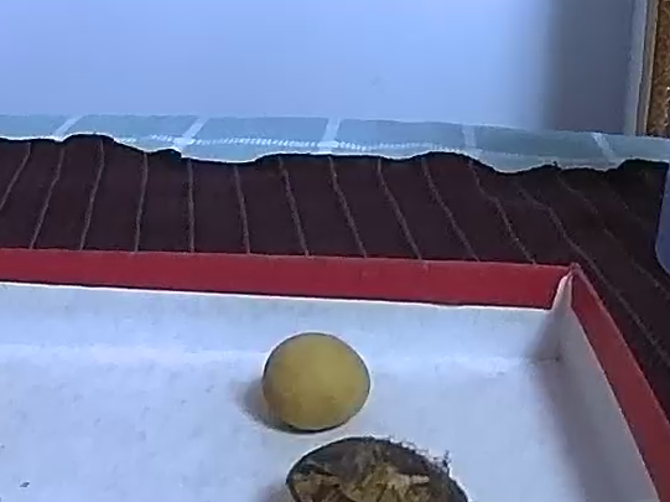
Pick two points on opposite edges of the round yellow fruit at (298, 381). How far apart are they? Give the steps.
True size ≈ 3.1 cm
Edges: (261, 381), (369, 381)
Size in pixels = 369 - 261 = 108 px
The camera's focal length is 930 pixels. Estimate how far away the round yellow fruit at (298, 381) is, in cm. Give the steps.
Distance from the camera = focal length * true size / size in pixels = 930 * 3.1 / 108 = 26.7 cm
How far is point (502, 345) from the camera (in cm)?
30.9
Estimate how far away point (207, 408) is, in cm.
28.4
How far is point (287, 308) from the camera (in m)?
0.31
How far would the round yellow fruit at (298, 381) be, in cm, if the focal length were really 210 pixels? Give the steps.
Distance from the camera = focal length * true size / size in pixels = 210 * 3.1 / 108 = 6.0 cm
